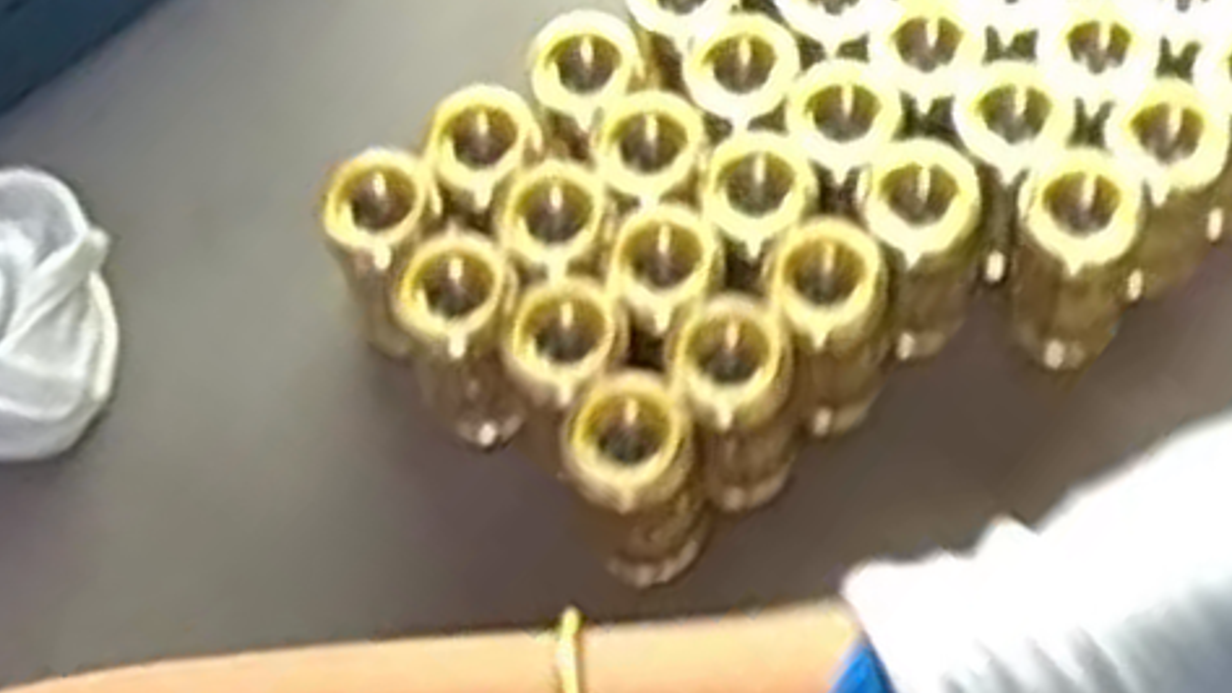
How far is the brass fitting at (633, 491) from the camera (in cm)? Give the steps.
Edge pixels: (636, 369), (637, 588)
Actual span ≈ 5.7 cm
Span in the image = √((637 - 636)² + (588 - 369)²) = 219 px
Focal length ≈ 1890 px
Distance from the camera = focal length × actual span / span in the image = 1890 × 5.7 / 219 = 49.2 cm
